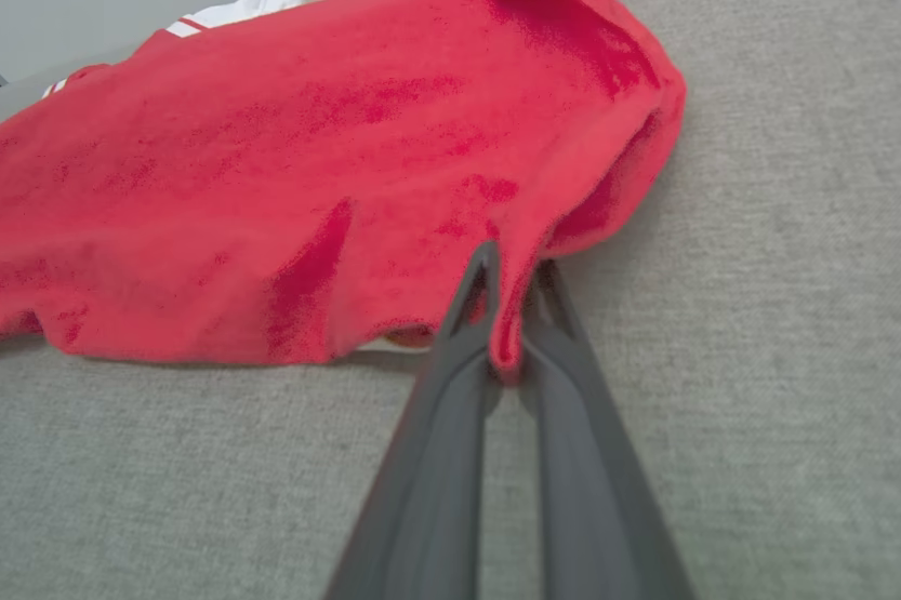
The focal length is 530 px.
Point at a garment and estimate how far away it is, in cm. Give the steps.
Location: (228, 210)
Edges: (23, 332), (679, 76)
Apparent span = √((679 − 23)² + (332 − 76)²) = 704 px
Actual span ≈ 23.5 cm
Distance from the camera = focal length × actual span / apparent span = 530 × 23.5 / 704 = 17.7 cm
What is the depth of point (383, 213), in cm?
15.4
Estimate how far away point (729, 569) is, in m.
0.090
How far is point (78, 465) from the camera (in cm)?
13.9
